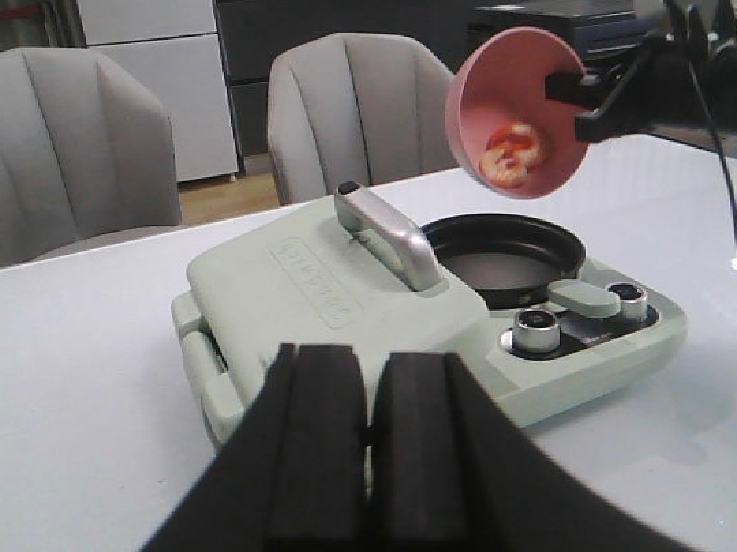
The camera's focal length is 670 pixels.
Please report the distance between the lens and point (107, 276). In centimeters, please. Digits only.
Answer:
80.0
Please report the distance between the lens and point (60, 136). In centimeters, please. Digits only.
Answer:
161.3
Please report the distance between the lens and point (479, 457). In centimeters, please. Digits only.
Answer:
8.3
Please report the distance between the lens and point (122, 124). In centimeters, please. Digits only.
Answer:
162.8
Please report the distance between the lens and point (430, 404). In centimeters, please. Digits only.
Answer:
10.0
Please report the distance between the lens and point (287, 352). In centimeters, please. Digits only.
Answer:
11.4
